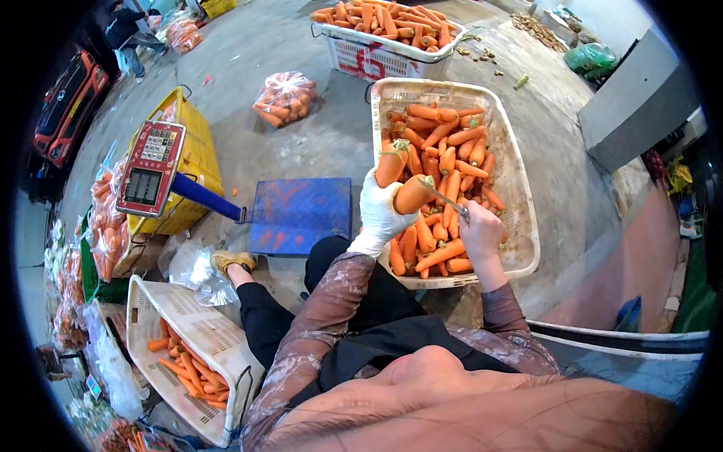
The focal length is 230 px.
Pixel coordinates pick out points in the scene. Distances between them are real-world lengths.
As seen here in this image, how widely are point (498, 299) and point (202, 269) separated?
3.658 ft

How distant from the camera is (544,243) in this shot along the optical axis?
2.891 ft

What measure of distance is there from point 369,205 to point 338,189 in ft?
1.50

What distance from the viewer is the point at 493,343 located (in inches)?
9.29

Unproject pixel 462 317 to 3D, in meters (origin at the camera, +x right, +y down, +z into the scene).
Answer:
(0.369, 0.332, 0.820)

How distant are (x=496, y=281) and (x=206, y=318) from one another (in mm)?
952

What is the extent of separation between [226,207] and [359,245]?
573 millimetres

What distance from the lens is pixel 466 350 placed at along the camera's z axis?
0.24 meters

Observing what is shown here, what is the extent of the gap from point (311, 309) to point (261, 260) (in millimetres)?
619

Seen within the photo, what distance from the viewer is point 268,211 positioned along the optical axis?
0.83 metres

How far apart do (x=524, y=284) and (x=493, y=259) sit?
658 mm

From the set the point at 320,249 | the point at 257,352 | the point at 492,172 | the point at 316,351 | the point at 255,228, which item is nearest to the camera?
the point at 316,351

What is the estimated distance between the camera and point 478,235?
386 mm

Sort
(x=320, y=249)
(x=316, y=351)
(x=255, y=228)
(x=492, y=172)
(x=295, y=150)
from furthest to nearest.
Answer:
(x=295, y=150) > (x=255, y=228) > (x=492, y=172) > (x=320, y=249) > (x=316, y=351)

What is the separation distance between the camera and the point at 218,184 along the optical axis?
2.874ft

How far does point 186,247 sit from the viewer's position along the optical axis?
818 millimetres

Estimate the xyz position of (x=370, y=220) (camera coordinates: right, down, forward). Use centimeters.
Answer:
(0.3, -2.5, 44.1)

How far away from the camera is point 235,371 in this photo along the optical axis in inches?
20.34

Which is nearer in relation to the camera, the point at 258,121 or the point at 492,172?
the point at 492,172

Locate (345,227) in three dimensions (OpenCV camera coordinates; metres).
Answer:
(-0.085, -0.022, 0.845)

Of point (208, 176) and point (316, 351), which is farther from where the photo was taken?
point (208, 176)

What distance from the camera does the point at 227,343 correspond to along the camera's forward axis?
0.65 m

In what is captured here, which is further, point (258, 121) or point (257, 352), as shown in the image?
point (258, 121)
